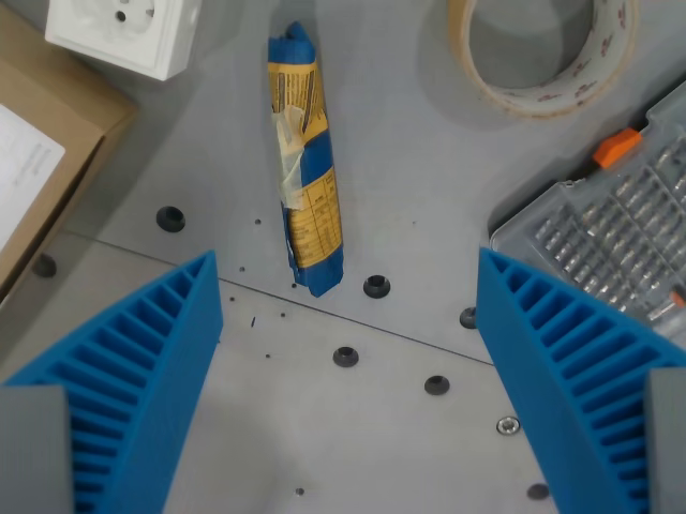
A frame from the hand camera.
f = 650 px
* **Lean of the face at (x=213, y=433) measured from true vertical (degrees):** 90°
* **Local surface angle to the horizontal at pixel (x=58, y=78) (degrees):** 89°
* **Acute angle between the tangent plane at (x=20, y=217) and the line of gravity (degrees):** 85°
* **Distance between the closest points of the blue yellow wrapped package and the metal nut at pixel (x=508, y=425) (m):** 0.176 metres
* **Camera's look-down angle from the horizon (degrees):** 64°
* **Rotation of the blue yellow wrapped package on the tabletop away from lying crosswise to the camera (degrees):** 85°
